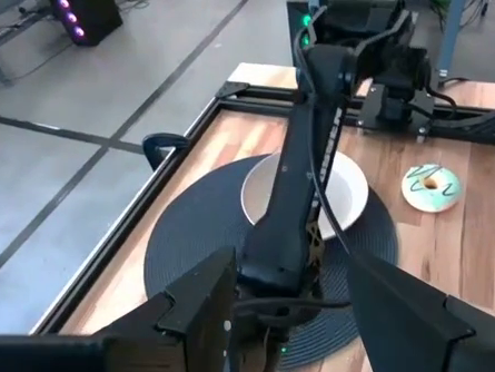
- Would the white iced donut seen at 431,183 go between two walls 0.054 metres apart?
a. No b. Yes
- a
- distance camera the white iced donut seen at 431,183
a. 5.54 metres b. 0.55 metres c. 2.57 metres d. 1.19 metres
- b
